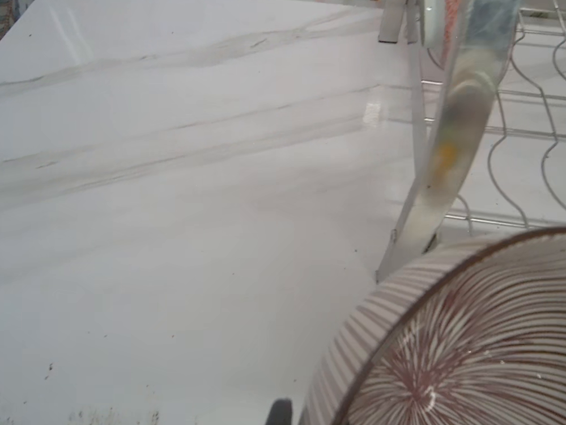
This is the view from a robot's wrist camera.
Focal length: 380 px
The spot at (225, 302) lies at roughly twenty-six centimetres from the camera.
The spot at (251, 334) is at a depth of twenty-five centimetres.
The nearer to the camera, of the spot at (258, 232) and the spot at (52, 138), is the spot at (258, 232).
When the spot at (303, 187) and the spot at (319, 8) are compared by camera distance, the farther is the spot at (319, 8).
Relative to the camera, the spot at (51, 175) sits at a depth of thirty-two centimetres.
